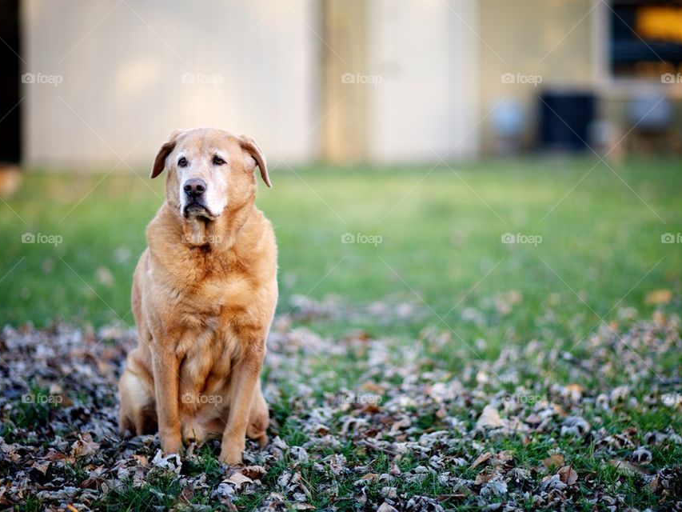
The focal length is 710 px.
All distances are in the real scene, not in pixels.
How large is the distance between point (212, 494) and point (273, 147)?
11627mm

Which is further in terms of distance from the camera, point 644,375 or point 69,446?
point 644,375

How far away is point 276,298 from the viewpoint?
3426mm

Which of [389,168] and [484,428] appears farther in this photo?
[389,168]

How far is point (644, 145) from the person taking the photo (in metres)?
16.1

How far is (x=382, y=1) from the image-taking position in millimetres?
14572

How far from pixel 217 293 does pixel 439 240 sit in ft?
17.7

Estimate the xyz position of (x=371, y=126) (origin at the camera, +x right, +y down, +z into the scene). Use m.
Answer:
(0.64, -2.72, 14.94)

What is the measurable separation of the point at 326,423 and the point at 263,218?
1147 mm

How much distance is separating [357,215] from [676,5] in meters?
11.4

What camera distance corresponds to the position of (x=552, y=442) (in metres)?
3.49

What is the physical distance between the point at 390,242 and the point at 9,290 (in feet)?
13.4

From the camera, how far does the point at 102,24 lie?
12868mm

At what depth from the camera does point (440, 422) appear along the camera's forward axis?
3799 mm

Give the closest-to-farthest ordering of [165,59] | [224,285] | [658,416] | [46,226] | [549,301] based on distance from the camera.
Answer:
[224,285] → [658,416] → [549,301] → [46,226] → [165,59]

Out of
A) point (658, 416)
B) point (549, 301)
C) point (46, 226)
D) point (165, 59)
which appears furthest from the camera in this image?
point (165, 59)

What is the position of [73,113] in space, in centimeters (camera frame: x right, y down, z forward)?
(-491, -262, 1315)

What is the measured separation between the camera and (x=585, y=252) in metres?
7.33

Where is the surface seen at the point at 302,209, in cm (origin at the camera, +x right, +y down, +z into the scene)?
(-53, -64, 979)

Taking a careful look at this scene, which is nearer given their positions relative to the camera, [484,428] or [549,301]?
[484,428]

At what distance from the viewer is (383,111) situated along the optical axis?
14.9 m

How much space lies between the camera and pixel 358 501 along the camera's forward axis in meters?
2.99

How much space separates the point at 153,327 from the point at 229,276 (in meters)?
0.40
